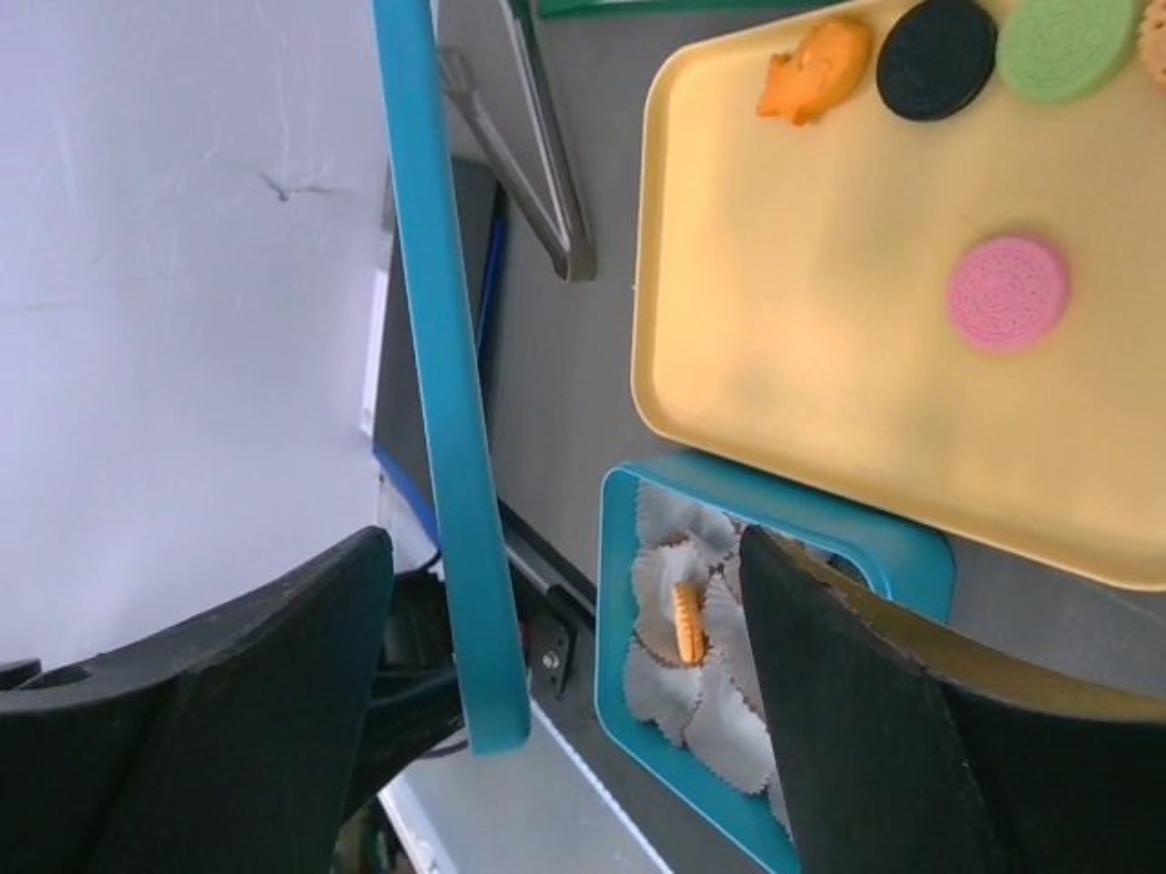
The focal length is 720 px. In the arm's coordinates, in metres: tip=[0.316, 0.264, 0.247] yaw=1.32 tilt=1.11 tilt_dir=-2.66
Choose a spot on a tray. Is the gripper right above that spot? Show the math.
Tray: pixel (820, 274)
Spot straight below the gripper: (1025, 448)
Offset right in the picture: about -0.100 m
Offset up in the picture: about 0.076 m
Picture right, in the arm's axes = (cos(yaw), sin(yaw)) = (cos(1.32), sin(1.32)) = (0.248, 0.969)
Picture up, in the arm's axes = (-sin(yaw), cos(yaw)) = (-0.969, 0.248)
Move = offset right * picture right + offset up * picture up = -0.100 * (0.248, 0.969) + 0.076 * (-0.969, 0.248) = (-0.098, -0.078) m
New position = tip + move = (0.316, 0.264) + (-0.098, -0.078) = (0.218, 0.186) m
Distance to move = sqrt((-0.098)^2 + (-0.078)^2) = 0.125 m
Lined up (within 0.02 m)? 0.125 >= 0.02, so no
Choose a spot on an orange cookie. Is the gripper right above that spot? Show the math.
Orange cookie: pixel (817, 68)
Spot straight below the gripper: (1025, 448)
Offset right in the picture: about -0.092 m
Offset up in the picture: about 0.165 m
Picture right, in the arm's axes = (cos(yaw), sin(yaw)) = (cos(1.32), sin(1.32)) = (0.248, 0.969)
Picture up, in the arm's axes = (-sin(yaw), cos(yaw)) = (-0.969, 0.248)
Move = offset right * picture right + offset up * picture up = -0.092 * (0.248, 0.969) + 0.165 * (-0.969, 0.248) = (-0.183, -0.048) m
New position = tip + move = (0.316, 0.264) + (-0.183, -0.048) = (0.133, 0.216) m
Distance to move = sqrt((-0.183)^2 + (-0.048)^2) = 0.189 m
Lined up (within 0.02 m)? 0.189 >= 0.02, so no
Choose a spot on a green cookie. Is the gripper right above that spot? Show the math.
Green cookie: pixel (1064, 40)
Spot straight below the gripper: (1025, 448)
Offset right in the picture: about 0.005 m
Offset up in the picture: about 0.149 m
Picture right, in the arm's axes = (cos(yaw), sin(yaw)) = (cos(1.32), sin(1.32)) = (0.248, 0.969)
Picture up, in the arm's axes = (-sin(yaw), cos(yaw)) = (-0.969, 0.248)
Move = offset right * picture right + offset up * picture up = 0.005 * (0.248, 0.969) + 0.149 * (-0.969, 0.248) = (-0.143, 0.042) m
New position = tip + move = (0.316, 0.264) + (-0.143, 0.042) = (0.173, 0.306) m
Distance to move = sqrt((-0.143)^2 + 0.042^2) = 0.149 m
Lined up (within 0.02 m)? 0.149 >= 0.02, so no
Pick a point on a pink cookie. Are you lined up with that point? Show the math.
Pink cookie: pixel (1008, 292)
Spot straight below the gripper: (1025, 448)
Offset right in the picture: about -0.009 m
Offset up in the picture: about 0.062 m
Picture right, in the arm's axes = (cos(yaw), sin(yaw)) = (cos(1.32), sin(1.32)) = (0.248, 0.969)
Picture up, in the arm's axes = (-sin(yaw), cos(yaw)) = (-0.969, 0.248)
Move = offset right * picture right + offset up * picture up = -0.009 * (0.248, 0.969) + 0.062 * (-0.969, 0.248) = (-0.062, 0.007) m
New position = tip + move = (0.316, 0.264) + (-0.062, 0.007) = (0.254, 0.271) m
Distance to move = sqrt((-0.062)^2 + 0.007^2) = 0.062 m
Lined up (within 0.02 m)? 0.062 >= 0.02, so no
